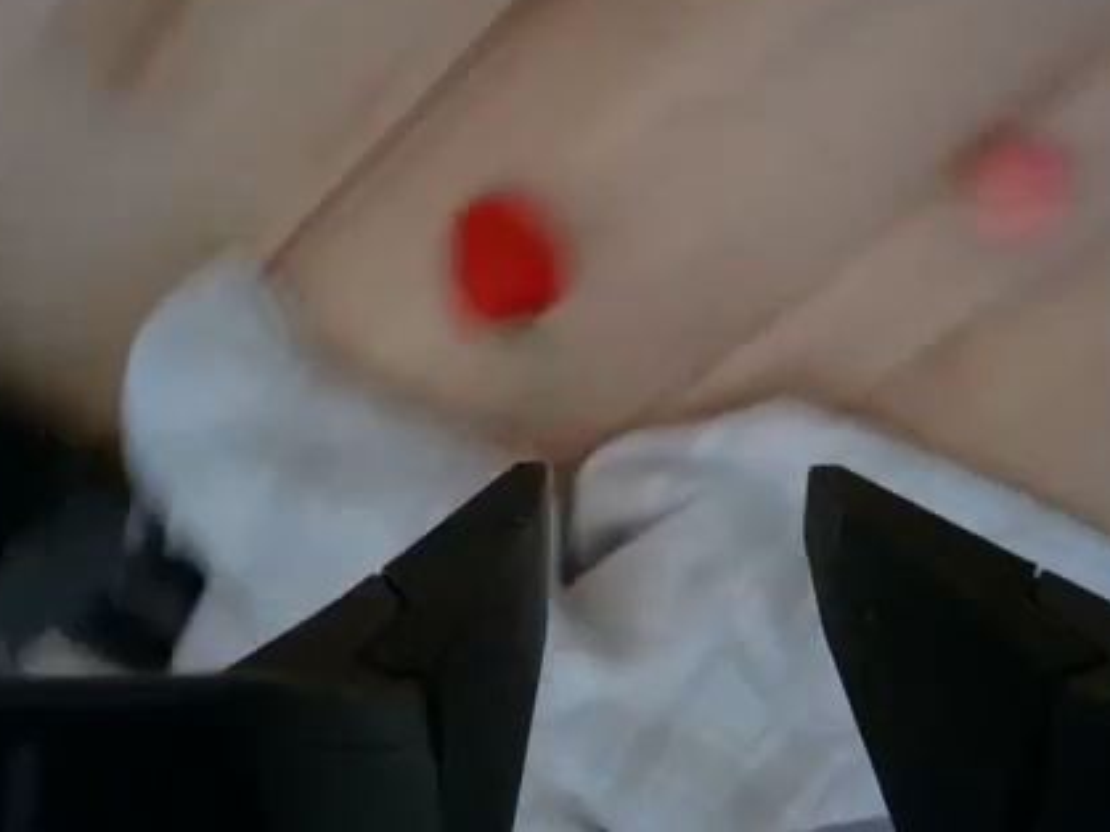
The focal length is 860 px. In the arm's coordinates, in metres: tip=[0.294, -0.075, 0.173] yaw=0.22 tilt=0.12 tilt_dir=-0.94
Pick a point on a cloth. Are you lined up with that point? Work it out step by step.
Cloth: pixel (692, 727)
Going straight down, the gripper lands at: (606, 165)
Offset right in the picture ≈ 0.034 m
Offset up in the picture ≈ -0.235 m
Picture right, in the arm's axes = (cos(yaw), sin(yaw)) = (cos(0.22), sin(0.22)) = (0.976, 0.218)
Picture up, in the arm's axes = (-sin(yaw), cos(yaw)) = (-0.218, 0.976)
Move = offset right · picture right + offset up · picture up = 0.034 · (0.976, 0.218) + (-0.235) · (-0.218, 0.976) = (0.084, -0.222) m
Target = tip + move = (0.294, -0.075) + (0.084, -0.222) = (0.378, -0.297) m
Distance to move = √(0.084² + (-0.222)²) = 0.237 m
Lined up (within 0.02 m)? 0.237 ≥ 0.02, so no
